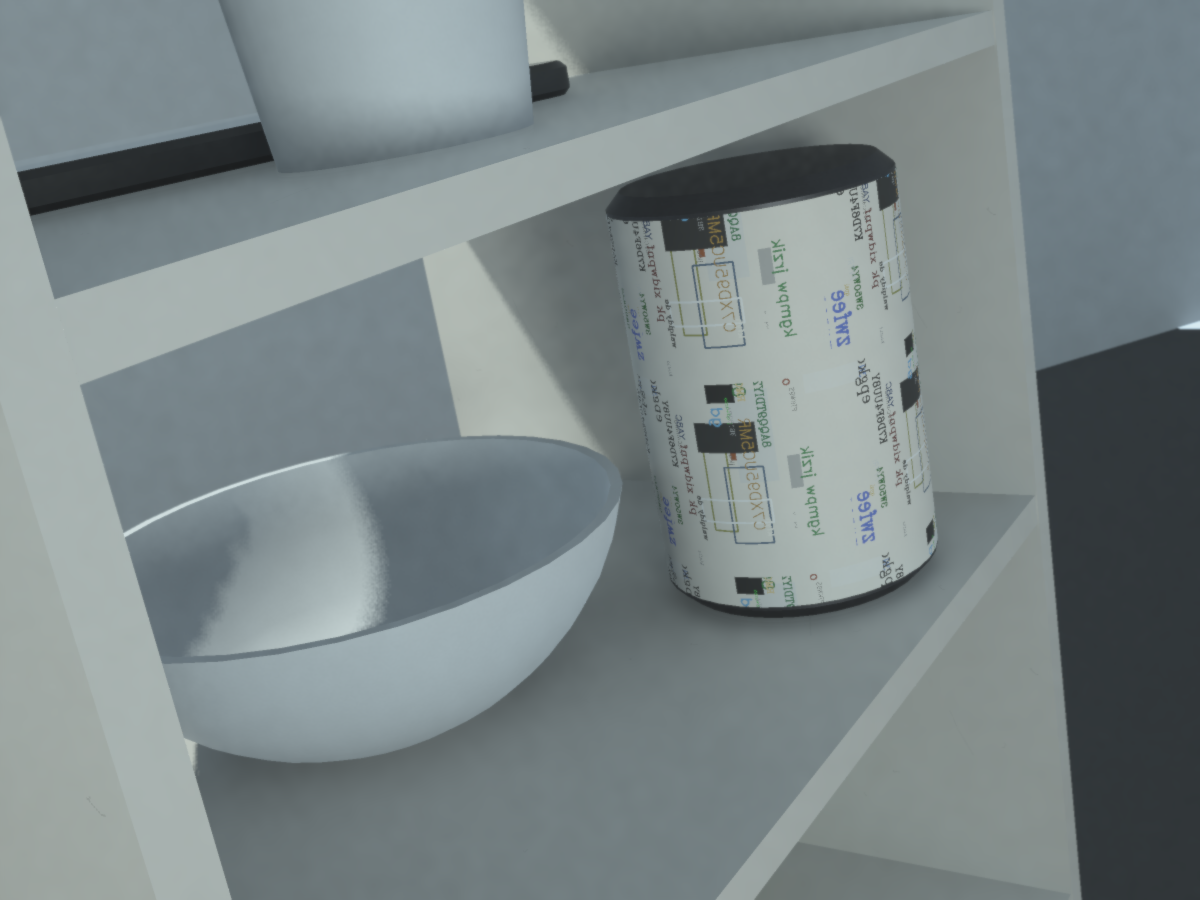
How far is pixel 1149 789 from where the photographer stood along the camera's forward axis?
219.1cm

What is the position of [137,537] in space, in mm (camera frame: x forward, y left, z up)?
(374, 123, -23)

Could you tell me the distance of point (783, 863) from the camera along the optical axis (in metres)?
0.492

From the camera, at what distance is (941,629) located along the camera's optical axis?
347 mm

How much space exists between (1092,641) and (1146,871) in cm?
72.6

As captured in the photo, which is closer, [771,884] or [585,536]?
[585,536]

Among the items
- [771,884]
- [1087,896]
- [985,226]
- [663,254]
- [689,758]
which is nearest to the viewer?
[689,758]

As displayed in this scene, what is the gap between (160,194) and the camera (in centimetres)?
25.6

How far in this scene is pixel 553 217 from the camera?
0.466 m

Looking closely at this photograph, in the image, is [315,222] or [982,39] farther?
[982,39]

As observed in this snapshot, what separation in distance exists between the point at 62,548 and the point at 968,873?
39.5 cm

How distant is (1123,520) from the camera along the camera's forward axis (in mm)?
3182

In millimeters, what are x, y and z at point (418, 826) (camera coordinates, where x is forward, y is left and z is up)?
(295, 38, -79)

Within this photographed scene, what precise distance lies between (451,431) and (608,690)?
3404 millimetres

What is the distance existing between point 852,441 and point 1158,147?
446.5 cm

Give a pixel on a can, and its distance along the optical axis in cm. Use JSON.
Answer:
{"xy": [778, 377], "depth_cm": 33.6}

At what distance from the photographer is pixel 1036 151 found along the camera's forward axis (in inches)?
165.78

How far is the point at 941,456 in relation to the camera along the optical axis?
42.1 centimetres
